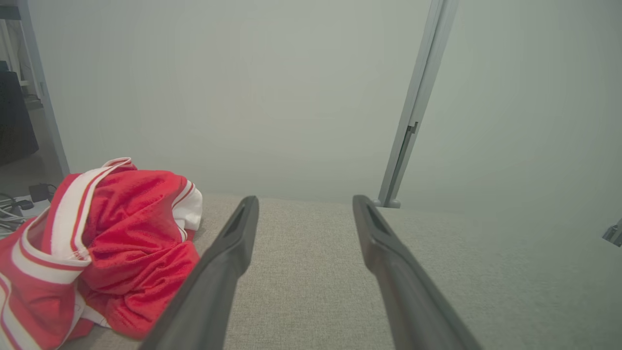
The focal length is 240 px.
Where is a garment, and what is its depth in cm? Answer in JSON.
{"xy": [100, 258], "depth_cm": 18.5}
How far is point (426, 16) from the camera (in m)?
0.58
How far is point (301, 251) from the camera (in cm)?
31.9
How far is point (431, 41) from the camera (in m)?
0.61
